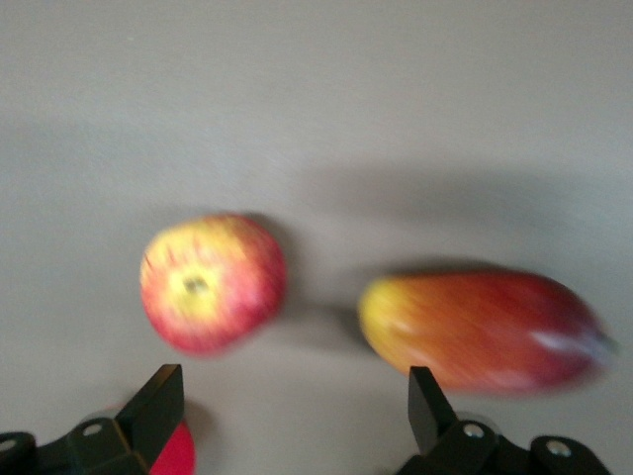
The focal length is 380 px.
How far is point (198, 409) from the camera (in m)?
0.261
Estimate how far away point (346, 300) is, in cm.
23.8
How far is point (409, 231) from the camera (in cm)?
22.7
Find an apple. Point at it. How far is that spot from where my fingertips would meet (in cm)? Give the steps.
Where the fingertips would meet: at (295, 386), depth ~ 16.4 cm
Apple: at (212, 269), depth ~ 17.6 cm
Ahead = object depth - fingertip depth = 17.6 - 16.4 = 1.2 cm
Right of the fingertips ~ -3.9 cm
Down from the fingertips ~ -4.9 cm
Straight-line distance = sqrt(ahead**2 + right**2 + down**2) = sqrt(1.2**2 + (-3.9)**2 + (-4.9)**2) = 6.4 cm
